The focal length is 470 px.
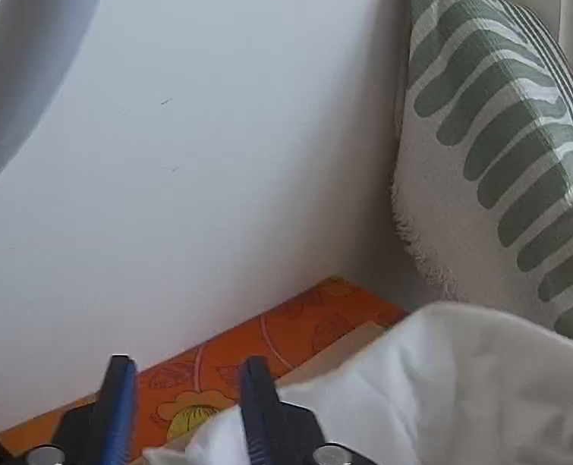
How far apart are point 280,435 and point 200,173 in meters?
0.309

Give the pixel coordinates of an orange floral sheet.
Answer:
(229, 364)

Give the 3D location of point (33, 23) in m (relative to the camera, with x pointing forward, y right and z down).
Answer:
(0.102, -0.065, -0.058)

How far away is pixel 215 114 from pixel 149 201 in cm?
8.9

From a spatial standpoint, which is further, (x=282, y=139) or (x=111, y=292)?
(x=282, y=139)

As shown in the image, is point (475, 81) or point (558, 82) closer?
point (475, 81)

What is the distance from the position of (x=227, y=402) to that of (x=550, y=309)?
0.384 meters

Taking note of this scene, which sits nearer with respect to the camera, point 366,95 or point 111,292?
point 111,292

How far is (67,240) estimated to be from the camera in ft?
0.982

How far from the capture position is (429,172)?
519mm

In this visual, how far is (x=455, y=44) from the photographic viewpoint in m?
0.482

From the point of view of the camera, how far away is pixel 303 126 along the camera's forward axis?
448mm

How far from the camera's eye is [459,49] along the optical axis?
483 millimetres

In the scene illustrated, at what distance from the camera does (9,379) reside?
0.296 metres

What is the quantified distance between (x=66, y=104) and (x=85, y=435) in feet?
0.807

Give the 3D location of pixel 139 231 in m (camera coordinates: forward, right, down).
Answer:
(0.344, -0.112, -0.001)

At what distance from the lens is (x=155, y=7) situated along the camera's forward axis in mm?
290

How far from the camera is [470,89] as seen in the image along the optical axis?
0.486m
